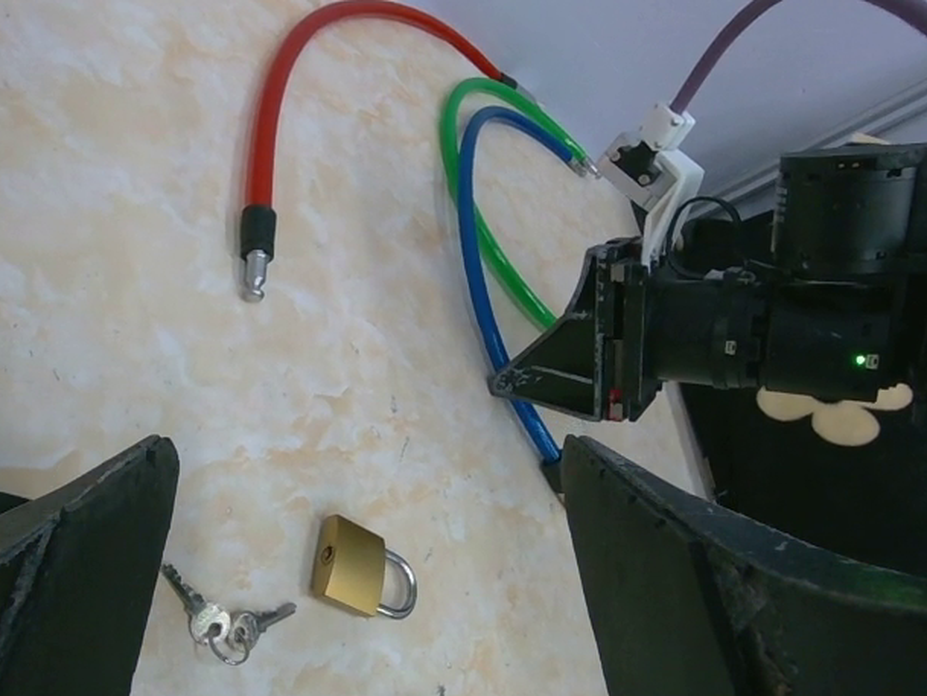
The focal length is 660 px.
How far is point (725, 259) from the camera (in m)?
0.743
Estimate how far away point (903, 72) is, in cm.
75.9
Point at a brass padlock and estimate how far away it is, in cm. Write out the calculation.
Location: (350, 556)
Edges: (350, 608), (380, 536)
Apparent size = sqrt((380 - 350)^2 + (608 - 536)^2) = 78 px
Actual size ≈ 3.5 cm
Distance = focal length * actual size / apparent size = 660 * 3.5 / 78 = 29.6 cm
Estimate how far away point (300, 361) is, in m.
0.326
